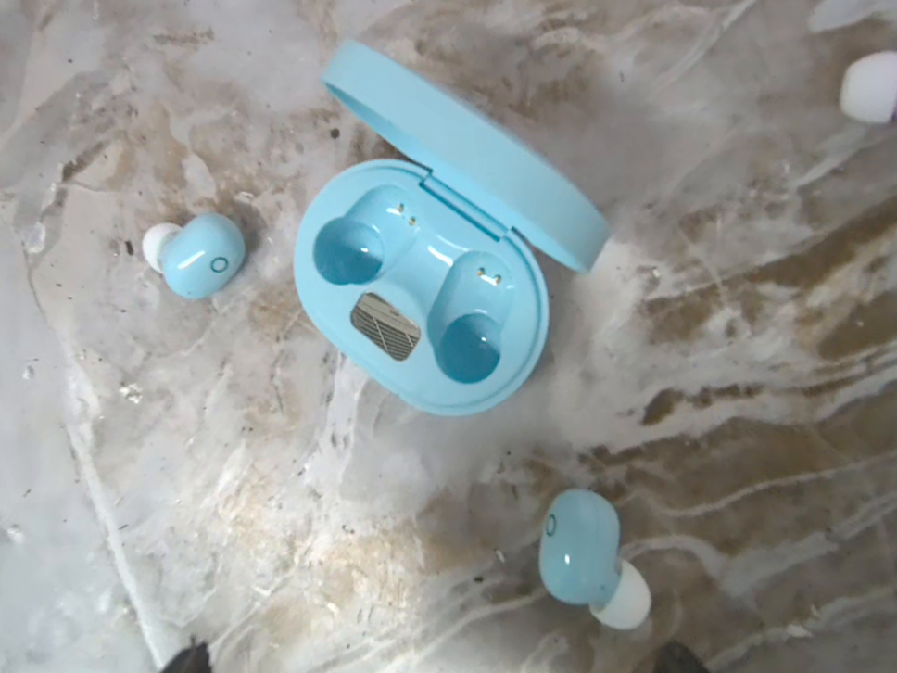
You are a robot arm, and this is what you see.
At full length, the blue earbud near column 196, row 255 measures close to 1 in.
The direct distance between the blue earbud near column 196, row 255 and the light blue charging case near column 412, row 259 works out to 2 in.
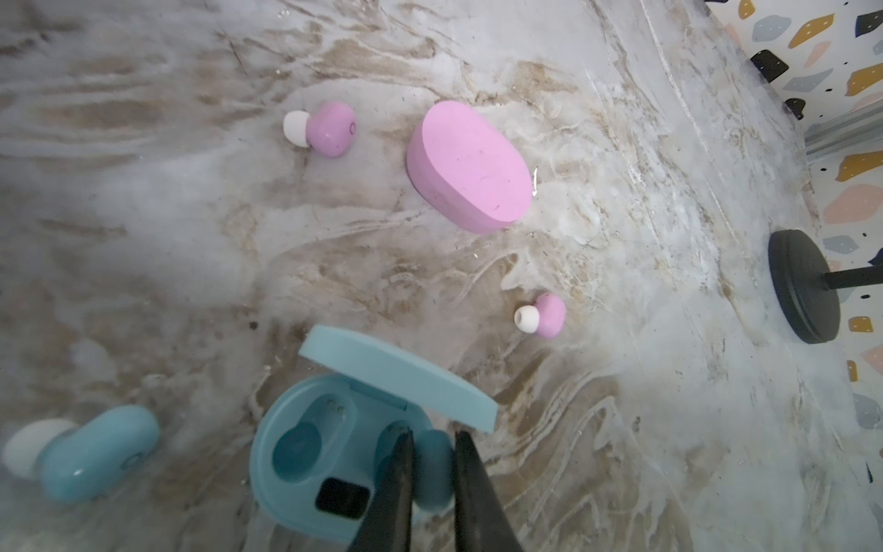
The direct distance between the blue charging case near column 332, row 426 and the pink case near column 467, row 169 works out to 4 in.
